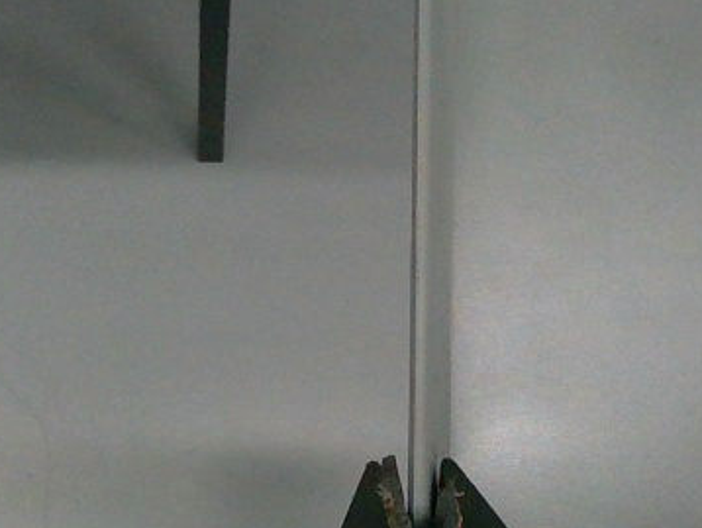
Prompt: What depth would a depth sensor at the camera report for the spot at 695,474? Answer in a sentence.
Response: Relative to the camera, the spot at 695,474 sits at a depth of 0.108 meters.

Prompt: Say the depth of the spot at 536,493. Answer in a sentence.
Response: Along the camera's viewing axis, the spot at 536,493 is 0.101 meters out.

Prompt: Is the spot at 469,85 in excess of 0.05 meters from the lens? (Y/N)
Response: Y

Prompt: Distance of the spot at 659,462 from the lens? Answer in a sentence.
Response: As far as I can tell, the spot at 659,462 is 0.108 meters from the camera.

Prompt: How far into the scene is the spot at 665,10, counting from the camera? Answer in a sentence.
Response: The distance between the lens and the spot at 665,10 is 0.130 meters.

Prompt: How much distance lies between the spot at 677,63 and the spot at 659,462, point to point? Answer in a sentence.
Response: The spot at 659,462 lies at a distance from the spot at 677,63 of about 0.062 meters.

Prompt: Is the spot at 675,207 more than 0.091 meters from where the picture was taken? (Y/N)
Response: Y

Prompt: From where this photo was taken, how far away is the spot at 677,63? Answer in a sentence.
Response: The z-distance from the camera to the spot at 677,63 is 0.127 meters.

